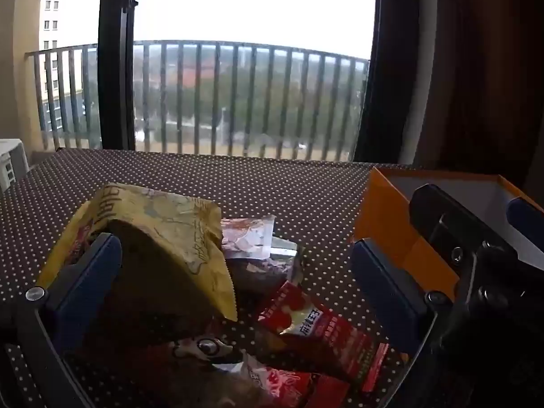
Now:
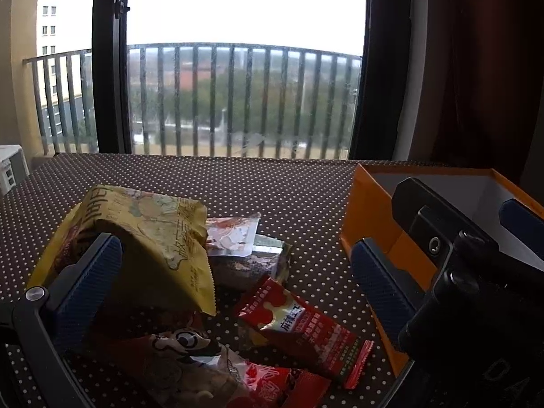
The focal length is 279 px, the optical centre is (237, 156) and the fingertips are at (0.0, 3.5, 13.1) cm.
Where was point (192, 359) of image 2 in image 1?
[214, 366]
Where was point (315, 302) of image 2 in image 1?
[330, 305]
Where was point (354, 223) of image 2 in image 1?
[367, 226]
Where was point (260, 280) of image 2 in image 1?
[277, 283]
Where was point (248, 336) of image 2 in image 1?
[265, 340]
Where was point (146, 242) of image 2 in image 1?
[165, 245]
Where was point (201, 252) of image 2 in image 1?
[219, 254]
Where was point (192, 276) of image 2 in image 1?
[213, 280]
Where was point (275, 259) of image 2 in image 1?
[290, 261]
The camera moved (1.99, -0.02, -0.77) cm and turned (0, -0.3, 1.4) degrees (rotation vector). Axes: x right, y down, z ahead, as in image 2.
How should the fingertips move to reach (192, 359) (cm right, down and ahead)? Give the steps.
Match in image 1: (214, 366)
Lens distortion: too large to triangulate
Estimated depth ≈ 15.0 cm
Right of the camera ≈ -3.0 cm
Down from the camera ≈ 13.7 cm
Offset = (right, down, depth) - fingertips = (-3.0, 13.7, 15.0) - (0.0, 3.5, 13.1) = (-3.0, 10.2, 1.9) cm
Would closing now pinch that exact spot? no
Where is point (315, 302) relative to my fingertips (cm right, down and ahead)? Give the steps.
Match in image 1: (330, 305)
Lens distortion: too large to triangulate
Estimated depth ≈ 26.1 cm
Right of the camera ≈ 8.3 cm
Down from the camera ≈ 15.6 cm
Offset = (right, down, depth) - fingertips = (8.3, 15.6, 26.1) - (0.0, 3.5, 13.1) = (8.3, 12.1, 13.0) cm
Would closing now pinch that exact spot? no
